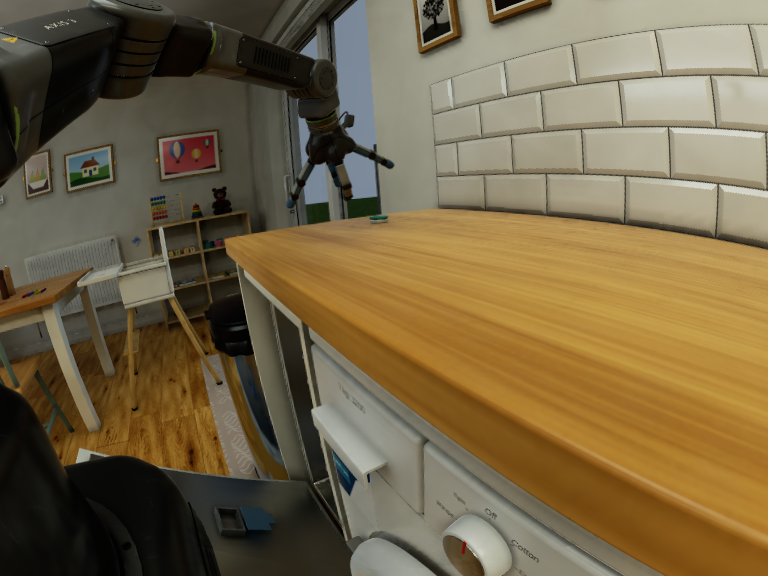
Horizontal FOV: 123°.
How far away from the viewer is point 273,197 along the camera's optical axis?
2.71 meters

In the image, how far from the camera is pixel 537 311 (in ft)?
0.72

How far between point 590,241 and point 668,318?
11.58 inches

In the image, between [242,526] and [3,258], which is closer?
[242,526]

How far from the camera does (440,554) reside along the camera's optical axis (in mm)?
258

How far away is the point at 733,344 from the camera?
0.14 meters

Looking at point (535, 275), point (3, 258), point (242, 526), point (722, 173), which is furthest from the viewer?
point (3, 258)

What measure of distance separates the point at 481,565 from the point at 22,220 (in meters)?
3.87

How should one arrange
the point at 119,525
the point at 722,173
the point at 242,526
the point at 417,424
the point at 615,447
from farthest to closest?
the point at 242,526, the point at 722,173, the point at 417,424, the point at 119,525, the point at 615,447

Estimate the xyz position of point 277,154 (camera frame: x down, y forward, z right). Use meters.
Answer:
(-1.063, 2.624, -0.848)

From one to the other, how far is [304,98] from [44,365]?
10.721 ft

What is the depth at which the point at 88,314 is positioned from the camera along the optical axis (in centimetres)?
178.0

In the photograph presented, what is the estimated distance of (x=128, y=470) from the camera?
171mm

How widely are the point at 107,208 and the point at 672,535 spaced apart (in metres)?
3.60

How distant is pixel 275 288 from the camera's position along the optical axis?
404 millimetres

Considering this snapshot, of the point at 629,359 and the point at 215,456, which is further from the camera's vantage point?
the point at 215,456

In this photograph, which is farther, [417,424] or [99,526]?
[417,424]

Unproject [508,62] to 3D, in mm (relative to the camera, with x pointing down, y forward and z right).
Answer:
(-560, 728, 309)

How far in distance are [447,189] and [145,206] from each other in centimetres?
289.4

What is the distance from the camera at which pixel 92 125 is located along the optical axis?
86.83 inches

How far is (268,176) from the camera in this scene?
2.74m

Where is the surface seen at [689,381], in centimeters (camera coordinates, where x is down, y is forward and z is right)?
(4.3, 11.7, 14.0)

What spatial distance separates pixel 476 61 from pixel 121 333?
3454 mm
